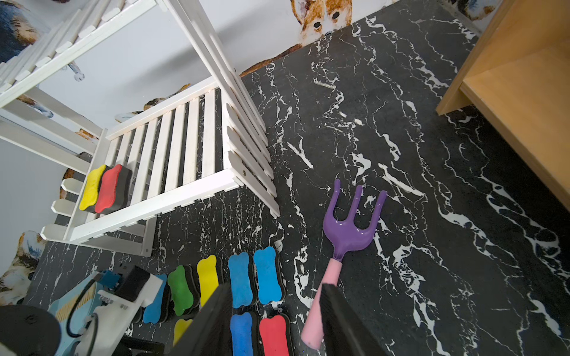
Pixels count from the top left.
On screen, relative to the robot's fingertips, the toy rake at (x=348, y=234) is higher.
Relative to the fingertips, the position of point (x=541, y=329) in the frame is lower.
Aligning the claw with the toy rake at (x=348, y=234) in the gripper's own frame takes 4.0 inches to the right and 4.1 inches down.
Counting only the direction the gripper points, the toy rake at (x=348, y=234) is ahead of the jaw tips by 6.3 inches.
